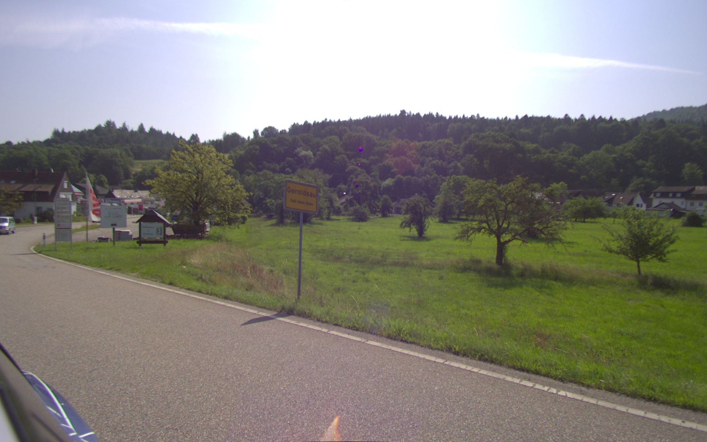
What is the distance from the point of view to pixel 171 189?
3799cm

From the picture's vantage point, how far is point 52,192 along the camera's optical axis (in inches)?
3058

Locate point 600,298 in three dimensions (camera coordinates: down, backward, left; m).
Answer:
(3.81, -18.28, -12.56)

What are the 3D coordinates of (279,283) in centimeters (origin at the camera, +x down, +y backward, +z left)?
(279, -1658, 310)

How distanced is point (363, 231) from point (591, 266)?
38931 millimetres

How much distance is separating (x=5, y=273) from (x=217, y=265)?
6.83 meters

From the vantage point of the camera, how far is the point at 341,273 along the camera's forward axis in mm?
23977

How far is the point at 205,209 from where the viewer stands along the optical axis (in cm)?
4170

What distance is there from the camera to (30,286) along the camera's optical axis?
956 centimetres

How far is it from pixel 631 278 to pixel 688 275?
5.66 metres

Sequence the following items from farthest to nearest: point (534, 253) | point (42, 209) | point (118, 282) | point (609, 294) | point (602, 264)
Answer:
point (42, 209), point (534, 253), point (602, 264), point (609, 294), point (118, 282)

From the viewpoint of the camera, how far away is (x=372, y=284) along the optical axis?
68.5ft

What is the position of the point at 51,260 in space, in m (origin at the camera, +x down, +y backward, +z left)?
(1.86, -17.36, 14.02)

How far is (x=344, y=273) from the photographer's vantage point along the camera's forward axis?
24.1m

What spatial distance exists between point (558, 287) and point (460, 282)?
17.2 feet

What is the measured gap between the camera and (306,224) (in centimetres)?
7309

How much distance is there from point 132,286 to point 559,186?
53.0m

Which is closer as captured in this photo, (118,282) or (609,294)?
(118,282)

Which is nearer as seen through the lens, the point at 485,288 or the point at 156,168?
the point at 485,288

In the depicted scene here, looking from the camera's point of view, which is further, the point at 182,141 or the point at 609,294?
the point at 182,141

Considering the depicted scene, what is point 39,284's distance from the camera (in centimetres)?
997

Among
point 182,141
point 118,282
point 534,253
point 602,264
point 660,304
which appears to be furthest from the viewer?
point 182,141

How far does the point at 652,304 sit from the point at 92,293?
22427mm
